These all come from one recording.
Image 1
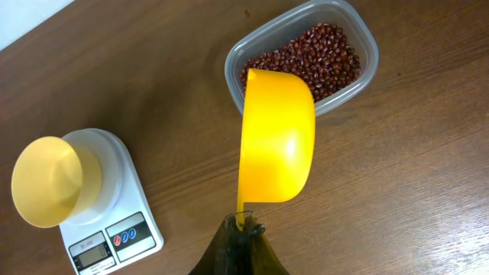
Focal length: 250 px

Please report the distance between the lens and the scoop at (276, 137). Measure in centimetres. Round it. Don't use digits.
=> Ten centimetres
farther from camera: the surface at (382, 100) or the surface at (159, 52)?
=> The surface at (159, 52)
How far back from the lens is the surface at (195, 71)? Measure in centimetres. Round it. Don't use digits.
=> Thirty-nine centimetres
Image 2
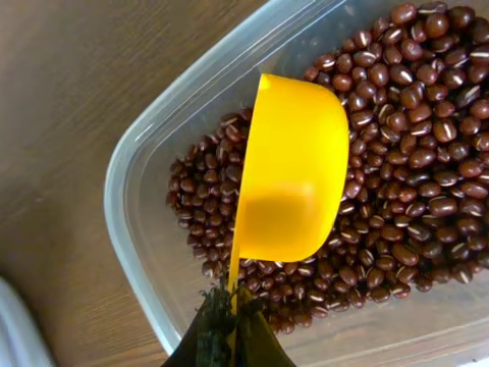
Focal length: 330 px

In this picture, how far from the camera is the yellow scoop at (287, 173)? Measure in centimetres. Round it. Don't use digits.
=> Ten centimetres
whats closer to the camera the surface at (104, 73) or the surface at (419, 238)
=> The surface at (419, 238)
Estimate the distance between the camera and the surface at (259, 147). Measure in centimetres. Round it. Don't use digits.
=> Ten centimetres
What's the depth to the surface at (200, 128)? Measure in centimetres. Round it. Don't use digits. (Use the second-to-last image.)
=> Thirty-eight centimetres
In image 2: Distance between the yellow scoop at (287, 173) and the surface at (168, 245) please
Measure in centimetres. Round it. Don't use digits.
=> Thirteen centimetres
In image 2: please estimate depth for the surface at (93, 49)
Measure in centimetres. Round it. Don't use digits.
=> Twenty-two centimetres
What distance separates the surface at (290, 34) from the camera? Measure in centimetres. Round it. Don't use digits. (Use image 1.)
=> Thirty-one centimetres
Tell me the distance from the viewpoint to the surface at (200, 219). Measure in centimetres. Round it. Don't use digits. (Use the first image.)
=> Thirty-six centimetres
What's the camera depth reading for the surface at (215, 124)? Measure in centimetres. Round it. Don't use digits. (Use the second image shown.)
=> Thirteen centimetres
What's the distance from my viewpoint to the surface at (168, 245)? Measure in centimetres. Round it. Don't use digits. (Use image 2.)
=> Twenty-one centimetres
